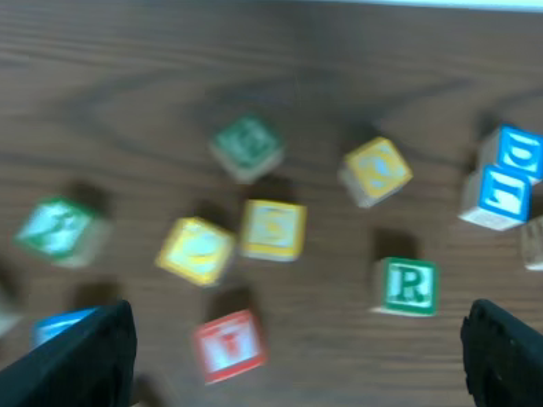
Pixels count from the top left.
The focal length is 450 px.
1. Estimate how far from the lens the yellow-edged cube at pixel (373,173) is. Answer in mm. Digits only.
272
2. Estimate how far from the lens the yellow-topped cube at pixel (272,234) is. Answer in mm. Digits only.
257
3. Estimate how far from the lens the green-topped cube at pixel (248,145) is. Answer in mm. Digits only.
273
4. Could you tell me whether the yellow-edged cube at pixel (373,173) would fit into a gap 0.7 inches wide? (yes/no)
No.
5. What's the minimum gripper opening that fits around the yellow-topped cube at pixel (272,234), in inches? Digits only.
1.3
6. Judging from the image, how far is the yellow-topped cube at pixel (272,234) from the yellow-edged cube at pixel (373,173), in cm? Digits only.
7.1
